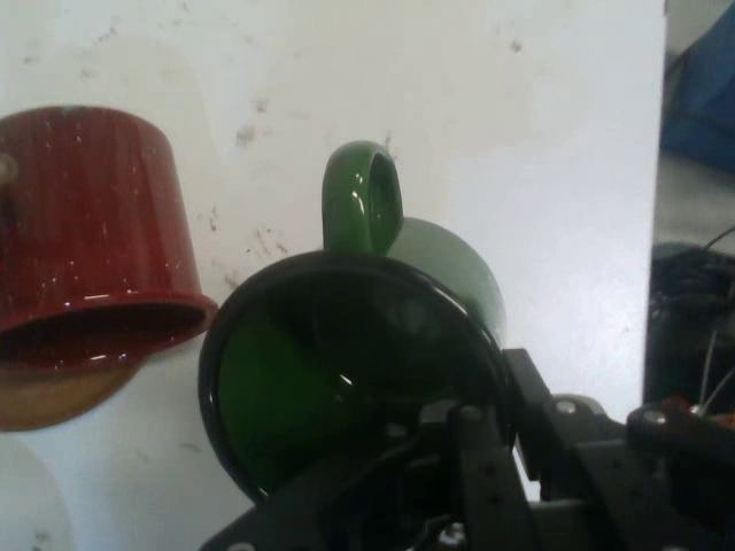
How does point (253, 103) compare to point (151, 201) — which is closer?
point (151, 201)

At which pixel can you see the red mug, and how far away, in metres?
(86, 219), 0.265 metres

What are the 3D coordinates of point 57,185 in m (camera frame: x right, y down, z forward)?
(-0.119, -0.034, 0.268)

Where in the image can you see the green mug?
(346,367)

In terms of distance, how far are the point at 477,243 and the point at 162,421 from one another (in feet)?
0.645

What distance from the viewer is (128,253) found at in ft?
0.881

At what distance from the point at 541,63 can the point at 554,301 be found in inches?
5.55

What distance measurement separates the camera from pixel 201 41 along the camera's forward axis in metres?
0.417

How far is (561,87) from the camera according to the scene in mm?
406

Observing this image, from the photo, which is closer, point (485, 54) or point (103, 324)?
point (103, 324)

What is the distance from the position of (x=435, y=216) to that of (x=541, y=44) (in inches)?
4.82

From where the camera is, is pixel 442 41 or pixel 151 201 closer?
pixel 151 201

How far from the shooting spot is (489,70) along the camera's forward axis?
0.408m

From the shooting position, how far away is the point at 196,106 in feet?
1.340

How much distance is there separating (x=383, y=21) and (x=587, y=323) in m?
0.212

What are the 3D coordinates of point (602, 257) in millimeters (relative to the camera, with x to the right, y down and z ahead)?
(129, -9, 386)

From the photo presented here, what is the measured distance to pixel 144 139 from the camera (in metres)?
0.306

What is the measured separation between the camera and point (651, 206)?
0.392 m

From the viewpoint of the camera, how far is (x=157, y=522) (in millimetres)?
363
